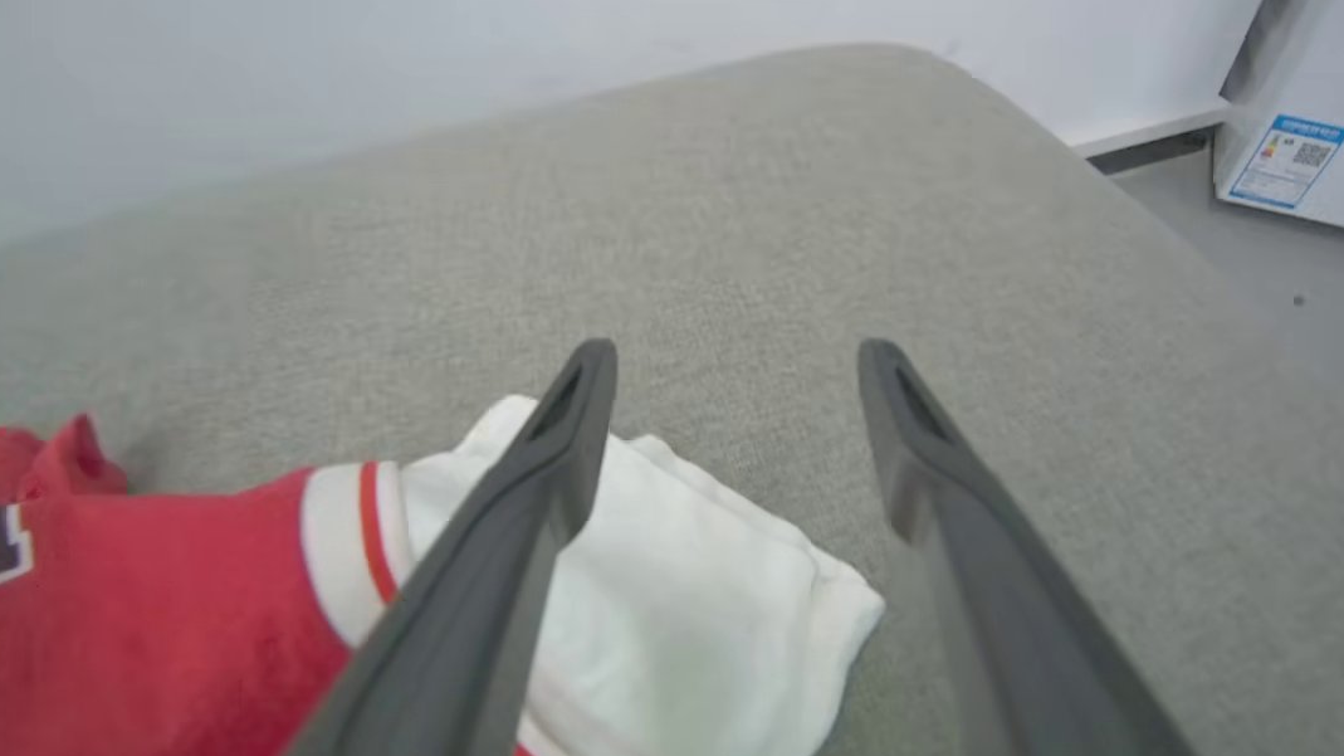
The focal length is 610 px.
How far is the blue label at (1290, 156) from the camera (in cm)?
68.3
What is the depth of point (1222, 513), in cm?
16.8
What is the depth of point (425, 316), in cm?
24.0
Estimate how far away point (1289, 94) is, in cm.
66.8
